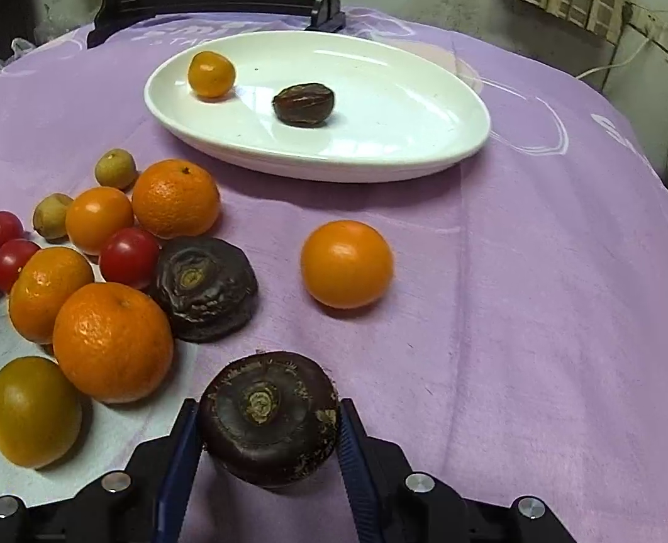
Tell me the depth offset from the spot at pixel column 130, row 299 to the spot at pixel column 158, row 179. Tell me briefly.
by 4.3 cm

Say the depth of the spot at pixel column 97, row 9. Tell me briefly.
Depth: 99.9 cm.

what is distance of the spot at pixel column 133, row 444 to the camera
Tell me briefly.
Around 11.8 cm.

I'd like the distance from the camera to the spot at pixel column 231, row 266. Tell me briefly.
Looks like 15.1 cm.

Can you tell how far the spot at pixel column 473, row 163 is from the camera? Tell me briefly.
Maybe 25.8 cm.

How far off is the spot at pixel column 472, row 483 from whoever took this picture? Tell me briefly.
About 12.4 cm.

